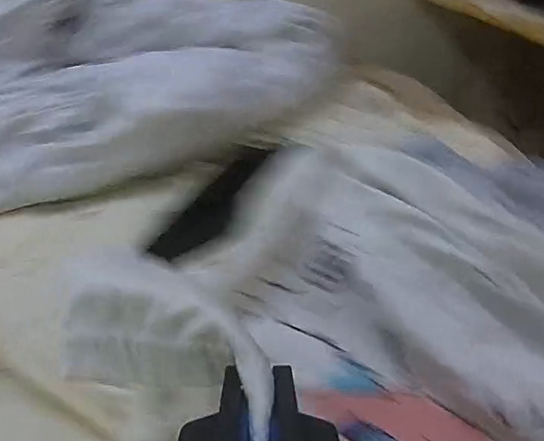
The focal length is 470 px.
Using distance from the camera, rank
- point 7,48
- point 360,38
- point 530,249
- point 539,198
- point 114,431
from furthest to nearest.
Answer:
point 360,38 → point 7,48 → point 539,198 → point 530,249 → point 114,431

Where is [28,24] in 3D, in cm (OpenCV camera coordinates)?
(-47.0, -39.3, 77.9)

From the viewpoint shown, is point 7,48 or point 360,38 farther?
point 360,38

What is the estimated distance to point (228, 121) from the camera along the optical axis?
595mm

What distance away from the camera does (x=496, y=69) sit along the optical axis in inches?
46.11

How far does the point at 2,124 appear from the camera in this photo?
51.4 cm

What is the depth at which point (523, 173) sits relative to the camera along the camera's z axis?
528mm

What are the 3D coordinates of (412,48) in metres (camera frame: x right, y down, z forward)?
(0.362, -0.449, 1.126)

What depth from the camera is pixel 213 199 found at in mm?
442

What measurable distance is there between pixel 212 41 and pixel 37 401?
0.650m

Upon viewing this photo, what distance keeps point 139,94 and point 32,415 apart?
0.382 m

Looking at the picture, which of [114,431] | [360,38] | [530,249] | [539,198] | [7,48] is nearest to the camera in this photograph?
[114,431]

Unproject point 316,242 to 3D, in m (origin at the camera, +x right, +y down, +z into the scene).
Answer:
(0.036, 0.018, 0.386)

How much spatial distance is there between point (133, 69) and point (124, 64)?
0.020m

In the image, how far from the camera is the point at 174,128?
0.536 metres

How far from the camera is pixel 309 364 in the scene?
327 millimetres

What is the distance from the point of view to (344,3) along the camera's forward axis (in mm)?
1055

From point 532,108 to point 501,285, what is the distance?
1026 millimetres

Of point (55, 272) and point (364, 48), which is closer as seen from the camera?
point (55, 272)

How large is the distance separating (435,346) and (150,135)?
0.377 m

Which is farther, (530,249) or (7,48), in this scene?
(7,48)

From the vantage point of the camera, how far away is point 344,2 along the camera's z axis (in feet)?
3.461

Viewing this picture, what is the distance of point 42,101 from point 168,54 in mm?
179
